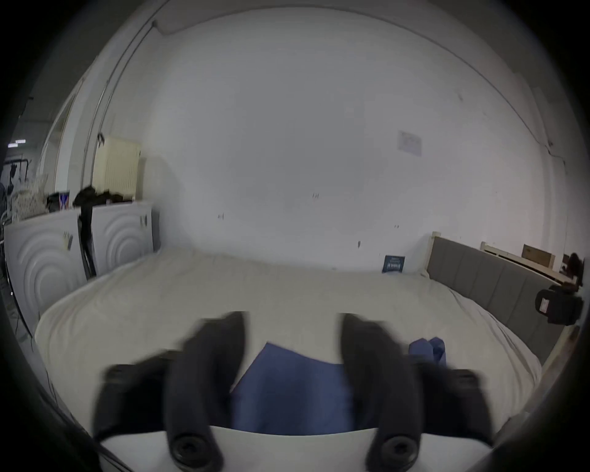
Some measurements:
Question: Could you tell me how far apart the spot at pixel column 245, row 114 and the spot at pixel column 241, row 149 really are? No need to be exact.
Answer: 28 cm.

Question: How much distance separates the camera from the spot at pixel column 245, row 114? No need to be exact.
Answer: 102 cm.

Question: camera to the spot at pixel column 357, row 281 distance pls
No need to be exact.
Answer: 95 cm.

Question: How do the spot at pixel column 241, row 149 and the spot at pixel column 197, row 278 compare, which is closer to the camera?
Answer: The spot at pixel column 197, row 278.

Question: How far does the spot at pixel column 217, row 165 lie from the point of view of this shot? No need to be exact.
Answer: 110 cm.

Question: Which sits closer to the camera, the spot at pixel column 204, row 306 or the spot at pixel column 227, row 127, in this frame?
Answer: The spot at pixel column 204, row 306.

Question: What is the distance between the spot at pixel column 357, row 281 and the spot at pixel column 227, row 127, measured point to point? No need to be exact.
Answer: 135 cm.

